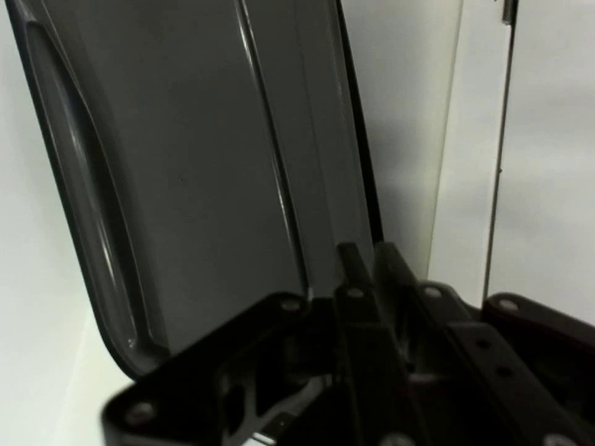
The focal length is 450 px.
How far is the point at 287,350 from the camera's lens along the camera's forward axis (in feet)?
0.387

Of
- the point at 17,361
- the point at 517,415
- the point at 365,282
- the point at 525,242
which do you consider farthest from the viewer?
the point at 17,361

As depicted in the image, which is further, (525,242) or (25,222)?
(25,222)

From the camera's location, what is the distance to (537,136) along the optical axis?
0.418 meters

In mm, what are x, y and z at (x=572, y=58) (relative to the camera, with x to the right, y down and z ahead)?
(243, -146, 413)

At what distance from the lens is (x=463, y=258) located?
0.442m

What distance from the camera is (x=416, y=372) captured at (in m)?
0.126

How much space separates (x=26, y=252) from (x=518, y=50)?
67.0cm

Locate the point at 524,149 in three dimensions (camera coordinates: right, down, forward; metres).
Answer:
(0.206, -0.067, 0.422)

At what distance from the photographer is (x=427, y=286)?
0.132 metres

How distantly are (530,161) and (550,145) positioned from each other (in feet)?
0.067

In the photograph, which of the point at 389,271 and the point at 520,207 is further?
the point at 520,207

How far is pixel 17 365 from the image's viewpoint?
644mm

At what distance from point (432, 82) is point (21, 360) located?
0.668 m

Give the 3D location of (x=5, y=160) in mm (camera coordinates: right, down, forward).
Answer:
(-407, -87, 621)

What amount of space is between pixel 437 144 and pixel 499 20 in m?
0.134

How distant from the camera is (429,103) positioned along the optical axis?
0.498 metres

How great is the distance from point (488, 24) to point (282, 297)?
460mm

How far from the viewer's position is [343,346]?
97 millimetres

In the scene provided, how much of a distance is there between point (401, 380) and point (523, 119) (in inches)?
16.09

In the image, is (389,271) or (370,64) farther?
(370,64)

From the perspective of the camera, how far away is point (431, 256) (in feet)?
1.524

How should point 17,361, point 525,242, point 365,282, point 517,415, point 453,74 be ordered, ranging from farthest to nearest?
point 17,361 > point 453,74 > point 525,242 > point 365,282 > point 517,415
